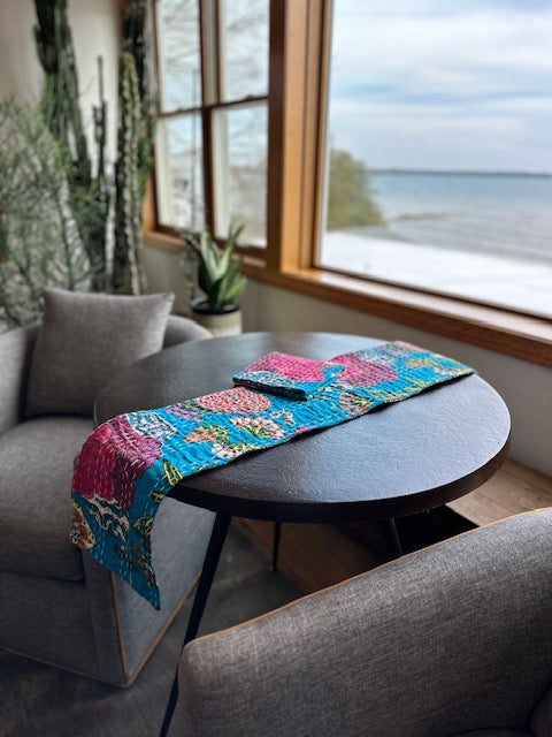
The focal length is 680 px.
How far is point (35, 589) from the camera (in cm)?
153.6
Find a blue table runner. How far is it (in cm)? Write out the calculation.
Position in the image: (223, 438)
Endpoints: (75, 517), (420, 348)
Size in pixels = sqrt((420 - 75)^2 + (517 - 348)^2) = 384 px
True size: about 72.7 cm
Depth = focal length * true size / size in pixels = 680 * 72.7 / 384 = 128.7 cm
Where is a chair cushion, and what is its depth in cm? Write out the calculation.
Position in the image: (90, 346)
Endpoints: (25, 407), (169, 294)
Size in pixels = sqrt((169 - 25)^2 + (407 - 294)^2) = 183 px
True size: about 52.0 cm
Depth = focal length * true size / size in pixels = 680 * 52.0 / 183 = 193.2 cm
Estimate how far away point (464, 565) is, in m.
1.108
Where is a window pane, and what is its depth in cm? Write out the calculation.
Position in the image: (242, 171)
Endpoints: (240, 106), (243, 240)
Size in pixels = sqrt((243 - 240)^2 + (240 - 106)^2) = 134 px
True size: about 58.2 cm
Depth = focal length * true size / size in pixels = 680 * 58.2 / 134 = 295.3 cm
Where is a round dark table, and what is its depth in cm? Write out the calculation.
Position in the image: (330, 457)
Endpoints: (99, 402), (499, 464)
Size in pixels = sqrt((499 - 99)^2 + (464 - 402)^2) = 405 px
True size: about 74.3 cm
Depth = focal length * true size / size in pixels = 680 * 74.3 / 405 = 124.8 cm
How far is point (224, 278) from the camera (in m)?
2.471
